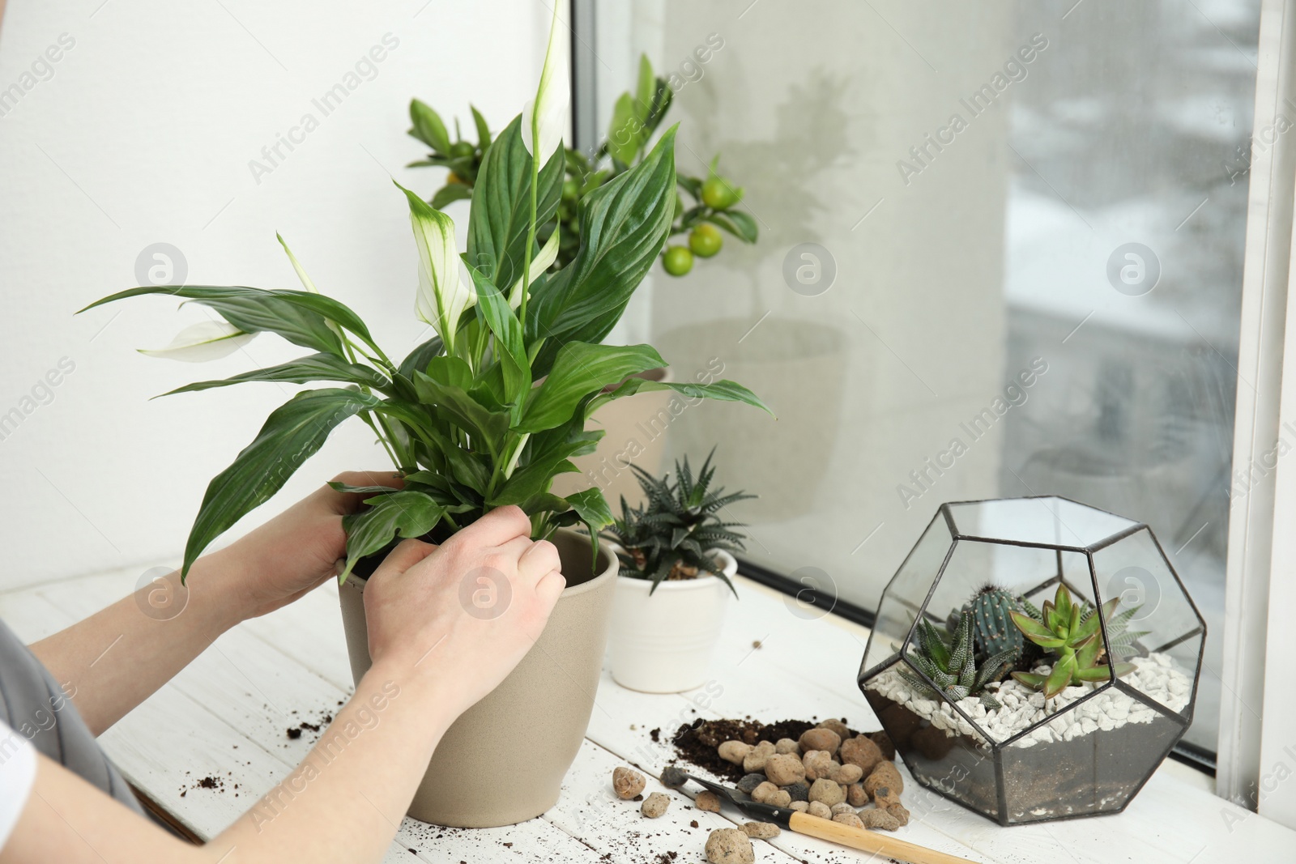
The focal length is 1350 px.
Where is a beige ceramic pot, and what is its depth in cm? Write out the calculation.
Pixel: (520, 708)
Opposite edges: (442, 823), (611, 553)
Apparent size = √((611 - 442)² + (823 - 553)²) = 319 px
Real size ≈ 17.7 cm
Distance = focal length × real size / apparent size = 1350 × 17.7 / 319 = 74.9 cm
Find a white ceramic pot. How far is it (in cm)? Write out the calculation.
Pixel: (667, 630)
Opposite edges: (619, 683), (732, 556)
Apparent size = √((732 - 619)² + (683 - 556)²) = 170 px
Real size ≈ 11.7 cm
Distance = focal length × real size / apparent size = 1350 × 11.7 / 170 = 92.9 cm
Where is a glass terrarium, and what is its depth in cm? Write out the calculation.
Pixel: (1033, 658)
Opposite edges: (865, 650), (1199, 666)
Apparent size = √((1199 - 865)² + (666 - 650)²) = 334 px
Real size ≈ 19.6 cm
Distance = focal length × real size / apparent size = 1350 × 19.6 / 334 = 79.2 cm
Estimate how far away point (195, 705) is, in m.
0.913
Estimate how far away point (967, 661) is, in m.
0.777
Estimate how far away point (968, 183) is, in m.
1.023
